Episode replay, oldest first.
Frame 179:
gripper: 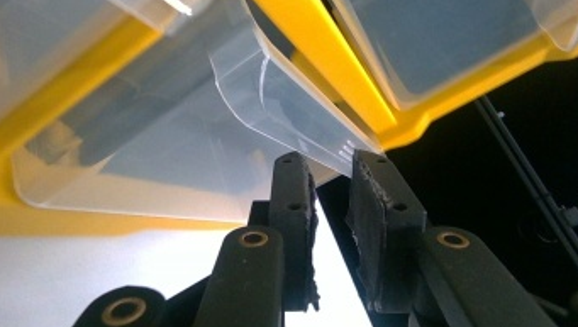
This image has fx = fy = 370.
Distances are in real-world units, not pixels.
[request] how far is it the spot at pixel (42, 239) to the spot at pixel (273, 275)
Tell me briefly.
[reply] Roughly 0.107 metres in a straight line.
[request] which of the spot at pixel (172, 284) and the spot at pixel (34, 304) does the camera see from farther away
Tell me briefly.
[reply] The spot at pixel (172, 284) is farther.
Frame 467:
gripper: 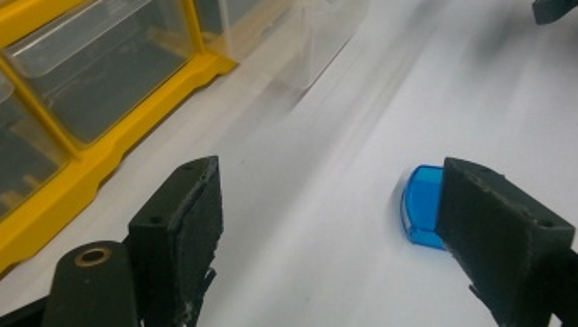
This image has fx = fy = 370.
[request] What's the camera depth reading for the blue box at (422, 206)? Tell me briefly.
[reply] Somewhere near 0.226 metres.
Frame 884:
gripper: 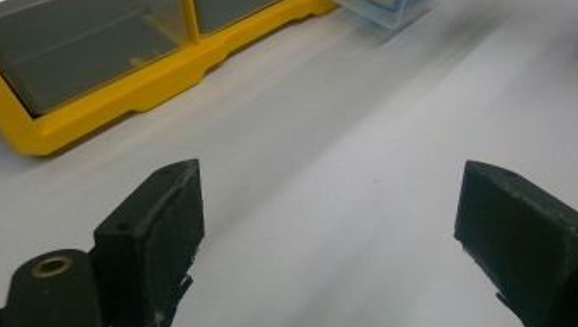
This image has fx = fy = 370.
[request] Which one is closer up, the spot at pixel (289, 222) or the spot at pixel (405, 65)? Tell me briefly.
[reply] That would be the spot at pixel (289, 222).
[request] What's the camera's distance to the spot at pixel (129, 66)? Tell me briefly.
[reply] Close to 0.252 metres.
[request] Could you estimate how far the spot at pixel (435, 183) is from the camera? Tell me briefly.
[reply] Its depth is about 0.236 metres.
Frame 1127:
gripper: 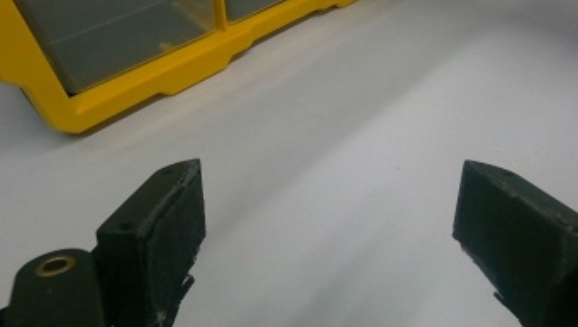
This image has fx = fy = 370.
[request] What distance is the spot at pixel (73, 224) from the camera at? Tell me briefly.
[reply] 0.210 metres or so.
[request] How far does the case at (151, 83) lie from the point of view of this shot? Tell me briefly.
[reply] Roughly 0.254 metres.
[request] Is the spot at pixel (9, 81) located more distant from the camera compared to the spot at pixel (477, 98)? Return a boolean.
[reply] False
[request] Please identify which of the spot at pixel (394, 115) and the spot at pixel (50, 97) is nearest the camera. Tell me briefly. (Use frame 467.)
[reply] Pretty sure it's the spot at pixel (50, 97).
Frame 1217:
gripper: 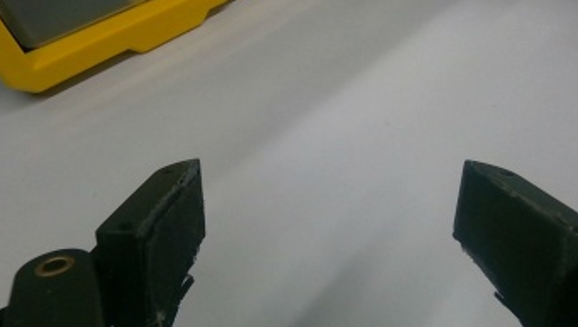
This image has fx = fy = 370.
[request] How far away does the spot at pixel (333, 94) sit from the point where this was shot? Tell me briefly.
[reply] Estimated at 0.235 metres.
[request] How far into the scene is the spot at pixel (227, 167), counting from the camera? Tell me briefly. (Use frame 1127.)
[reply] I'd say 0.237 metres.
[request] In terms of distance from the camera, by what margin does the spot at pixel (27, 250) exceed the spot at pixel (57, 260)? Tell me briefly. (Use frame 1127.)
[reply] Depth difference is 0.135 metres.
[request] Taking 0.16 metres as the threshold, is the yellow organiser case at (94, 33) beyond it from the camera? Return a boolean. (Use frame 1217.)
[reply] True
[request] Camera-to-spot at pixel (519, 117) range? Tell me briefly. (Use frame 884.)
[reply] Estimated at 0.276 metres.
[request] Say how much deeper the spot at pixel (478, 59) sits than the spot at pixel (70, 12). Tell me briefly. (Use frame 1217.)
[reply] 0.040 metres farther.
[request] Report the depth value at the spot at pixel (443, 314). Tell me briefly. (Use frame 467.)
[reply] Maybe 0.202 metres.
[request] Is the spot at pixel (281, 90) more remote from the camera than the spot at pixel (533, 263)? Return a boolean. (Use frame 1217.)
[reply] True
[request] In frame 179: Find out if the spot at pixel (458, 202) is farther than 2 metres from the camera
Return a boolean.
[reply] False
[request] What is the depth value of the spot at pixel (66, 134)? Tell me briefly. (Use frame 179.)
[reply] It's roughly 0.103 metres from the lens.
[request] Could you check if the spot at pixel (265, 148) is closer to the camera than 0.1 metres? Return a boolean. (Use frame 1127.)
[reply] False
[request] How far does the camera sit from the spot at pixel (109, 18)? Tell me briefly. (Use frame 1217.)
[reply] Maybe 0.233 metres.
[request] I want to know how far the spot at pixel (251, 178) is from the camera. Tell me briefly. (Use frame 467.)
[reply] 0.257 metres.
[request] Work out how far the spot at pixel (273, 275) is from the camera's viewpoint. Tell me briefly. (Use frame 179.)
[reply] Around 0.062 metres.
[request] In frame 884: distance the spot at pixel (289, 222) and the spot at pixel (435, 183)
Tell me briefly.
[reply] About 0.099 metres.
